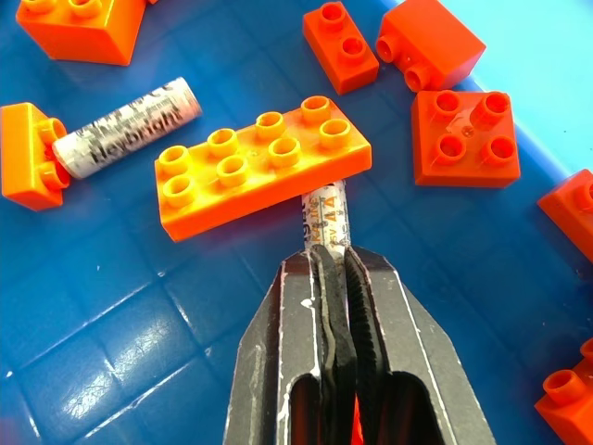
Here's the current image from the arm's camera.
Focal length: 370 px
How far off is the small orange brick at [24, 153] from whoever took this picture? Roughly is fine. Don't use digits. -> eleven centimetres
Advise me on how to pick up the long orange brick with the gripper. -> Grip it across its narrow sides and lift it straight up so it doesn't knock the things around it.
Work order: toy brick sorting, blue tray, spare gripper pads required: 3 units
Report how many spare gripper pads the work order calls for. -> The work order calls for 3 spare gripper pads.
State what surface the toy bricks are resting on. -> a blue surface with grid lines
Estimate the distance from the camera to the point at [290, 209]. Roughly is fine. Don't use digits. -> twelve centimetres
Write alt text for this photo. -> A dark gripper reaches toward orange and red toy bricks and white cylinders on a blue surface.
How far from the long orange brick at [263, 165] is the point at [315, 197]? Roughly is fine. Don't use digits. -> two centimetres
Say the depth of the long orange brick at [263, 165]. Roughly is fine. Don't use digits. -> eleven centimetres
